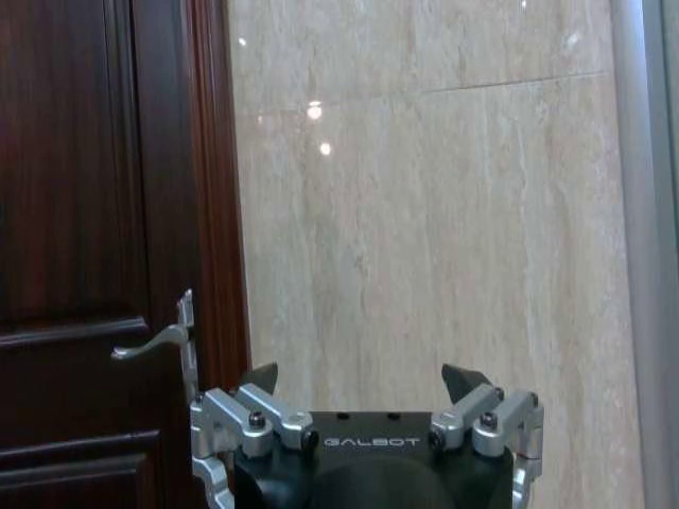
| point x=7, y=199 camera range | 54.8 cm |
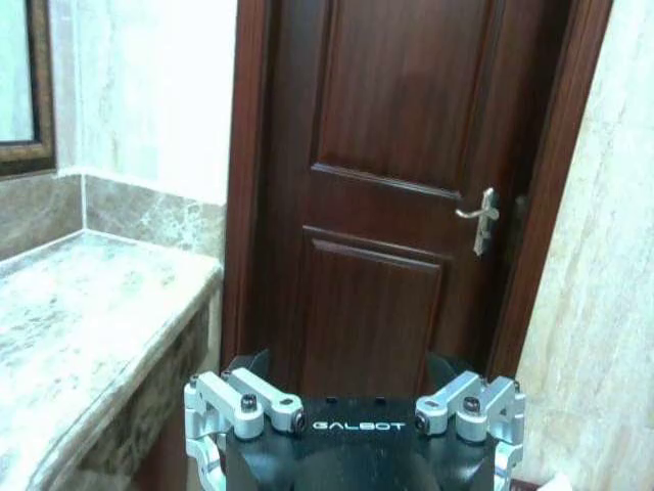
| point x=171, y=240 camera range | 90.9 cm |
